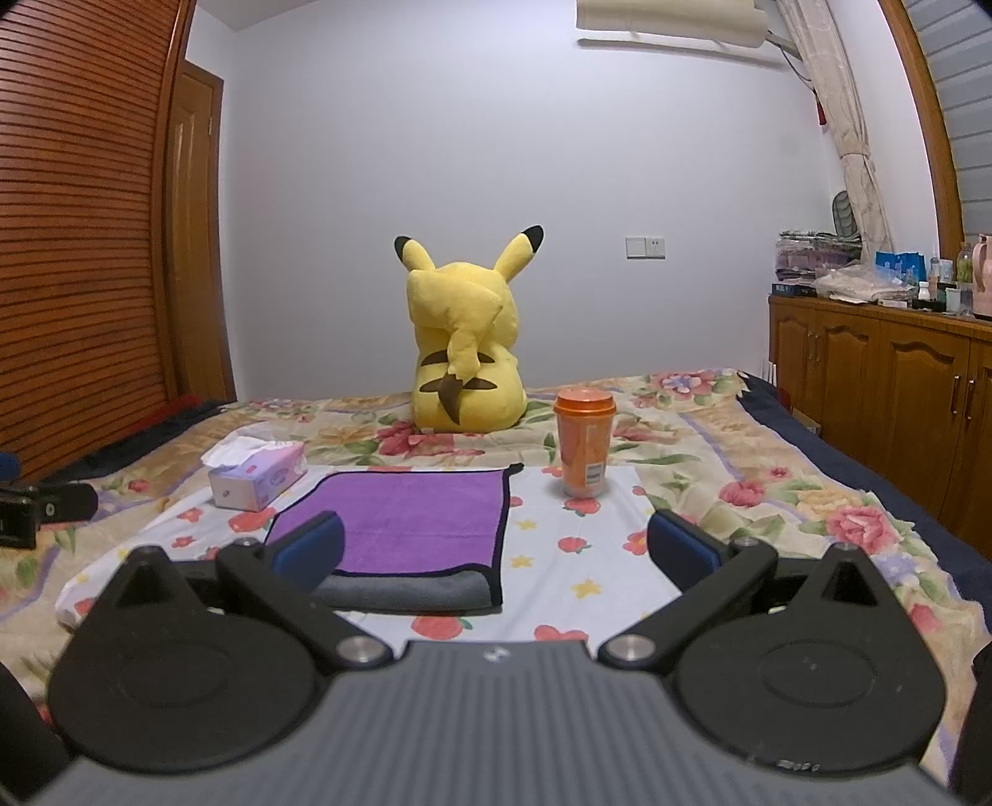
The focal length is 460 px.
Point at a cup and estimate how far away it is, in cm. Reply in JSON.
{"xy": [583, 450], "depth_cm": 57.5}
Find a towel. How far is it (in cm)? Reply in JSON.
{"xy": [408, 520], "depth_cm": 54.9}
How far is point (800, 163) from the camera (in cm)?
156.8
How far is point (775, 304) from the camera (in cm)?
171.2
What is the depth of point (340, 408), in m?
1.180
